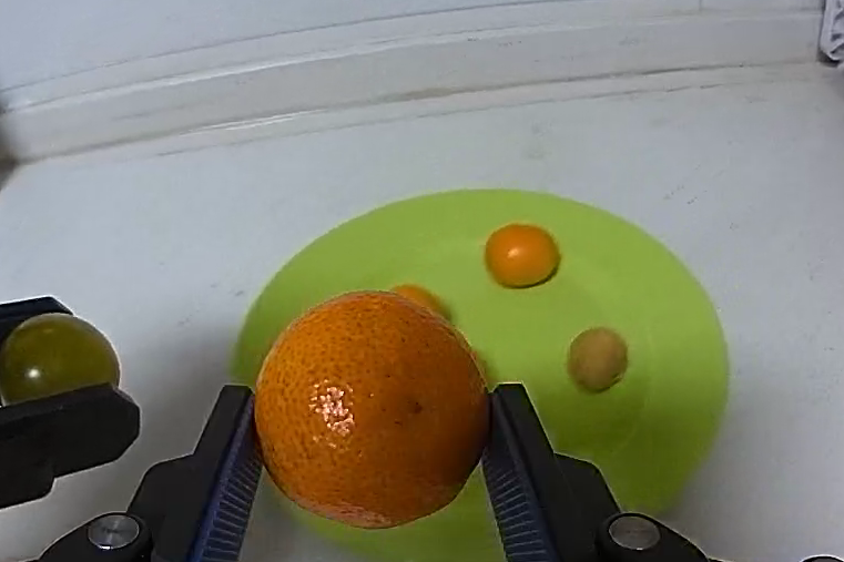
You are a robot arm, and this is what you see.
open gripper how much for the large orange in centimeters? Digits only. 3.8
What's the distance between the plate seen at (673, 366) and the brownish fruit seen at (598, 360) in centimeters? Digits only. 3.7
